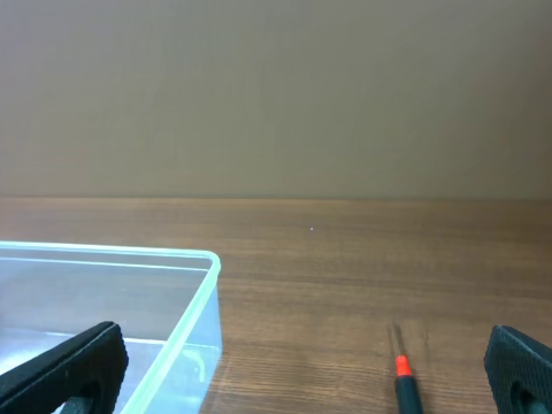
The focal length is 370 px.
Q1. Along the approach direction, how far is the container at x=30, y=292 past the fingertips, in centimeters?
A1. about 22.2 cm

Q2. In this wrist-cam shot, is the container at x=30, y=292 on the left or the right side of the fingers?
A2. left

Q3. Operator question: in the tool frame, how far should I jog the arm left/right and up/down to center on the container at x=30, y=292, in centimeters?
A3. left: 27.5 cm; down: 15.9 cm

